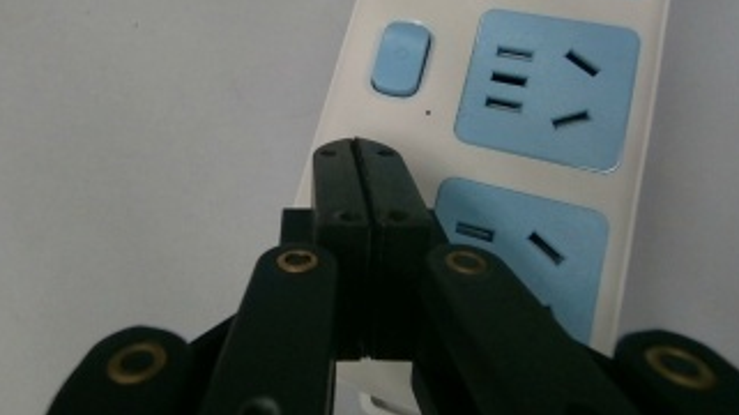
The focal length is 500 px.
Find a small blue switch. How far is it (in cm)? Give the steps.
Pixel: (401, 61)
Edges: (390, 95), (410, 24)
Size in the image = sqrt((410 - 390)^2 + (95 - 24)^2) = 74 px
True size ≈ 1.8 cm
Depth = focal length * true size / size in the image = 500 * 1.8 / 74 = 12.2 cm
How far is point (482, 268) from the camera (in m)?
0.07
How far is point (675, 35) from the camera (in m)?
0.14
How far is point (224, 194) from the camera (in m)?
0.15
